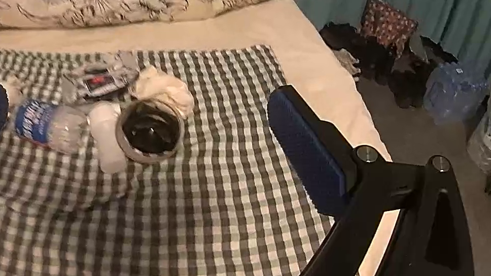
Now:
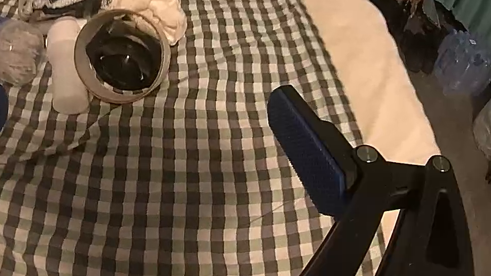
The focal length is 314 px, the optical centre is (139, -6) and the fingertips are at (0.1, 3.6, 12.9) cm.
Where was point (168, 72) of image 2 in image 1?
[183, 139]
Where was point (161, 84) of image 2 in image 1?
[178, 148]
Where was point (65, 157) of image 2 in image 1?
[115, 203]
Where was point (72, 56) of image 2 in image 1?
[113, 132]
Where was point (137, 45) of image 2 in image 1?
[159, 122]
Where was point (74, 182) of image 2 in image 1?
[124, 219]
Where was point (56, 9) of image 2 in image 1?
[95, 97]
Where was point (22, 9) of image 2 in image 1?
[68, 96]
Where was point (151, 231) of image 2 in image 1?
[180, 247]
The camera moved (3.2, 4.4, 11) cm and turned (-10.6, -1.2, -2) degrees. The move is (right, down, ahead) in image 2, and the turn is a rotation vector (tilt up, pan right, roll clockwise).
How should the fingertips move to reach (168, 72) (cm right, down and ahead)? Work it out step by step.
Same point in image 1: (183, 139)
Lens distortion: too large to triangulate
Depth by eye: about 29.8 cm
Right of the camera: about 2.9 cm
Down from the camera: about 7.6 cm
From the fingertips = (right, down, depth) - fingertips = (2.9, 7.6, 29.8) - (0.1, 3.6, 12.9) = (2.8, 4.0, 16.9) cm
Would the fingertips close on that exact spot? no
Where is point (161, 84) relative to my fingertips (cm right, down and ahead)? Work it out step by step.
Same point in image 1: (178, 148)
Lens distortion: too large to triangulate
Depth by eye: about 28.6 cm
Right of the camera: about 2.1 cm
Down from the camera: about 8.5 cm
From the fingertips = (right, down, depth) - fingertips = (2.1, 8.5, 28.6) - (0.1, 3.6, 12.9) = (2.0, 4.9, 15.7) cm
Would the fingertips close on that exact spot? no
